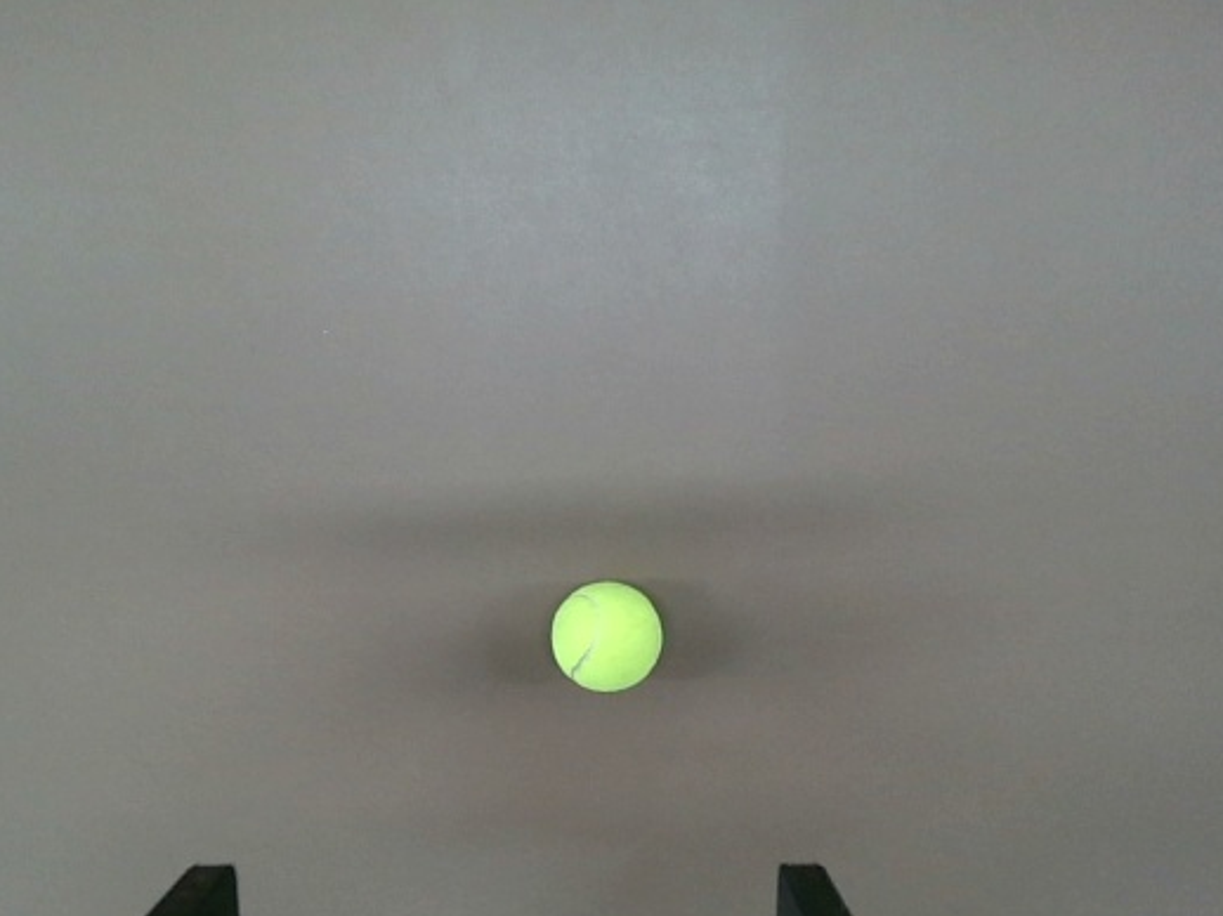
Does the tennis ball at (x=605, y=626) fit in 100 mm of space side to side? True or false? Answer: True.
